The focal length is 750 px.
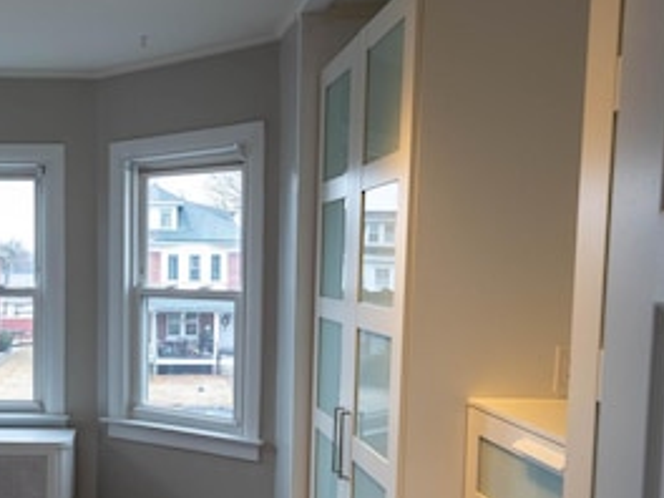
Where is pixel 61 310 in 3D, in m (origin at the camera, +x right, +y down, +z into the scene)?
(-1.38, 0.31, 3.64)

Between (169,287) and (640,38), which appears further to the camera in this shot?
(169,287)

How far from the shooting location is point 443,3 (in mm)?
2048

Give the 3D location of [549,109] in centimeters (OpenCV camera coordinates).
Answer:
(52, -34, 212)

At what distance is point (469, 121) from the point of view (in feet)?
6.80

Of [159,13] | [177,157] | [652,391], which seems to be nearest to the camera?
[652,391]

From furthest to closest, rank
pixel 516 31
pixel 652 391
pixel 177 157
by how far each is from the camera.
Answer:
1. pixel 177 157
2. pixel 516 31
3. pixel 652 391

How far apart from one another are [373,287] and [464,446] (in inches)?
20.4

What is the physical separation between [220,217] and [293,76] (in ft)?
2.48

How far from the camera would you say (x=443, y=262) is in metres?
2.05

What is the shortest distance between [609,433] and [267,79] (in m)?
2.65

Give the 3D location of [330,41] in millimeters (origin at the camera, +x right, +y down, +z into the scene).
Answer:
(-35, -774, 3011)

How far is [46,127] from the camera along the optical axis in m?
3.66

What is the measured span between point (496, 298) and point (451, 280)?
0.13 meters

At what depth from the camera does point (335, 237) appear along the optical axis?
9.04ft

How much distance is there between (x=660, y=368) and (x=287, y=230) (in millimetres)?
2334

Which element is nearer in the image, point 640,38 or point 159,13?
point 640,38

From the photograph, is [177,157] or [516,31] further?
[177,157]

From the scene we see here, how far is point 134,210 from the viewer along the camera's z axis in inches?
144

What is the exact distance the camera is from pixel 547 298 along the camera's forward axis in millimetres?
2127

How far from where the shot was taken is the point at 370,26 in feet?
7.87

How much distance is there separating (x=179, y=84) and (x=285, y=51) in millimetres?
563

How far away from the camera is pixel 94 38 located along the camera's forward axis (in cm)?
324
